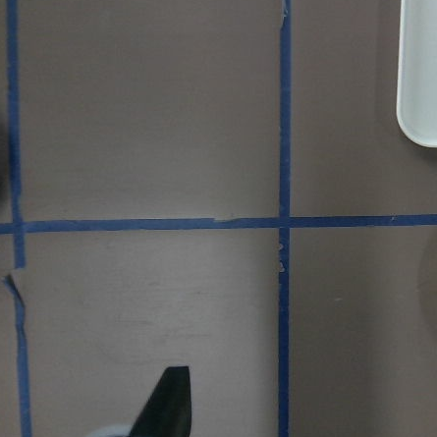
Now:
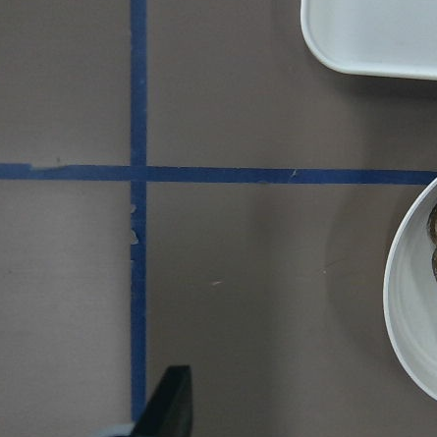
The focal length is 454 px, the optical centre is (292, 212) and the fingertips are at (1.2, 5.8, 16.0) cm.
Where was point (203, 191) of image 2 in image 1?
[328, 233]
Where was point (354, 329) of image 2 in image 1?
out of view
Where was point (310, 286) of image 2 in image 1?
[407, 300]
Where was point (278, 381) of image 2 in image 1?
[385, 371]
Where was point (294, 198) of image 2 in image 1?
[393, 237]
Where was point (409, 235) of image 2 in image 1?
out of view
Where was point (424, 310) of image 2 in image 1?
out of view
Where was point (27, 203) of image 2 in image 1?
[212, 244]
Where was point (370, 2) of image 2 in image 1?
out of view
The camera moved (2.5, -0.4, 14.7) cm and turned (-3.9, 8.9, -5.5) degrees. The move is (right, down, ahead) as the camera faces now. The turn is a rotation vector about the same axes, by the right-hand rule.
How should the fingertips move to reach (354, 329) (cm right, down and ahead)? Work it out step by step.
Same point in image 1: out of view, so can't triangulate
Depth: about 30.3 cm
Right of the camera = (x - centre x) * depth / focal length = (354 - 292) * 30.3 / 454 = 4.1 cm
Down from the camera = (y - centre y) * depth / focal length = (329 - 212) * 30.3 / 454 = 7.8 cm
From the fingertips = (right, down, depth) - fingertips = (4.1, 7.8, 30.3) - (1.2, 5.8, 16.0) = (2.9, 2.0, 14.3) cm
Would closing now pinch that exact spot? no
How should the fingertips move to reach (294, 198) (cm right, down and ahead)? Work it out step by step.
Same point in image 1: (393, 237)
Lens distortion: small
Corrected for the turn = (393, 237) rotated by (3.9, -8.9, 5.5) degrees = (320, 212)
Shift in x = 320 - 294 = 26 px
Pixels from centre = 320 - 292 = 28 px
Depth = (focal length * move right - pixels from centre * move ahead) / shift = (454 * 2.5 - 28 * 14.7) / 26 = (1135 - 411.6) / 26 = 723.4 / 26 = 27.8 cm
Right of the camera = (x - centre x) * depth / focal length = (294 - 292) * 27.8 / 454 = 0.1 cm
Down from the camera = (y - centre y) * depth / focal length = (198 - 212) * 27.8 / 454 = -0.9 cm
From the fingertips = (right, down, depth) - fingertips = (0.1, -0.9, 27.8) - (1.2, 5.8, 16.0) = (-1.1, -6.7, 11.8) cm
Would closing now pinch that exact spot? no
